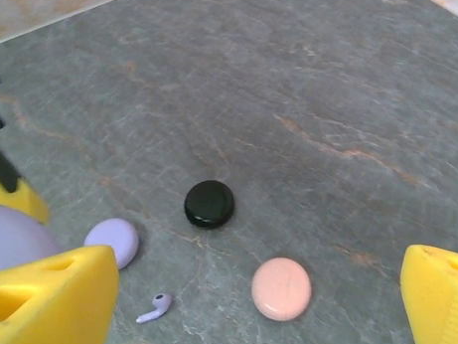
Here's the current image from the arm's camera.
Should someone who says the black disc at (208, 204) appears left of the gripper in the wrist camera view be corrected?
no
To avoid crossing, the arm entering from the image's left edge should take which object, the black disc at (208, 204) or the pink disc at (281, 288)?
the black disc
